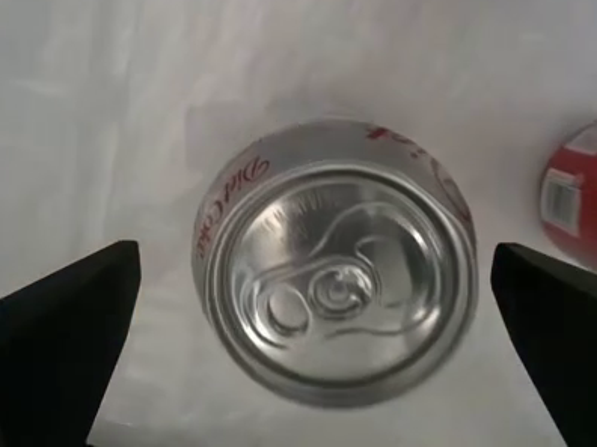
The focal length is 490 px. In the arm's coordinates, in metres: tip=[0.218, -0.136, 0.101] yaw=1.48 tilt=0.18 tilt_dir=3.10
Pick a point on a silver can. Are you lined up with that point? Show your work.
Silver can: pixel (336, 264)
Where the gripper would land: (299, 266)
Offset right in the picture: about 0.007 m
Offset up in the picture: about 0.004 m
Picture right, in the arm's axes = (cos(yaw), sin(yaw)) = (cos(1.48), sin(1.48)) = (0.091, 0.996)
Picture up, in the arm's axes = (-sin(yaw), cos(yaw)) = (-0.996, 0.091)
Move = offset right * picture right + offset up * picture up = 0.007 * (0.091, 0.996) + 0.004 * (-0.996, 0.091) = (-0.003, 0.007) m
Target = tip + move = (0.218, -0.136) + (-0.003, 0.007) = (0.215, -0.129) m
Length of the move = sqrt((-0.003)^2 + 0.007^2) = 0.008 m
Lined up (within 0.02 m)? 0.008 < 0.02, so yes
